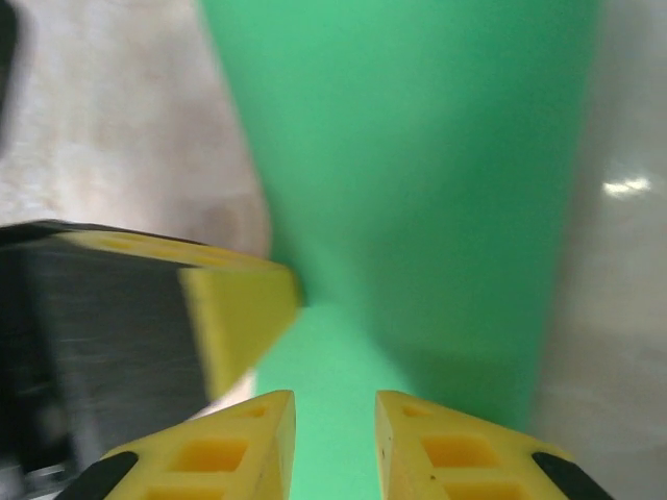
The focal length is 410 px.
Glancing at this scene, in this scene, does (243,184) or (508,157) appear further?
(243,184)

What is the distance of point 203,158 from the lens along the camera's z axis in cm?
15.4

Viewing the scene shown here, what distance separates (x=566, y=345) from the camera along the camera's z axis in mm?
81

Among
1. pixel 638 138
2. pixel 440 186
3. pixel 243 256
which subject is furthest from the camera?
pixel 243 256

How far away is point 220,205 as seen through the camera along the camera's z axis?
15.2 cm

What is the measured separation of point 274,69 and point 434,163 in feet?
0.20

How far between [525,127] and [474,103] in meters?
0.01

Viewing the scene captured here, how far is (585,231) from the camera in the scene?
76 millimetres

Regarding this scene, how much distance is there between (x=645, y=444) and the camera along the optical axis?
0.246ft

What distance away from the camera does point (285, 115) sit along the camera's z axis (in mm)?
122

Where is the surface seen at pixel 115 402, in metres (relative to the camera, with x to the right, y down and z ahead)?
(-0.045, 0.031, 0.085)

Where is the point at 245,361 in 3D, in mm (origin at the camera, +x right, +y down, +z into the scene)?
(-21, 25, 95)

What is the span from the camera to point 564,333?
0.08 metres

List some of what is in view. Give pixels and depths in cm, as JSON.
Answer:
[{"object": "green paper", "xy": [417, 156], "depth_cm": 9.6}]

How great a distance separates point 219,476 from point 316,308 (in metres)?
0.07

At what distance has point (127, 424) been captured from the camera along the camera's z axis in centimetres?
8.6

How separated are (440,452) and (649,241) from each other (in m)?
0.05

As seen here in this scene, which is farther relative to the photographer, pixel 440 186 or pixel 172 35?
pixel 172 35
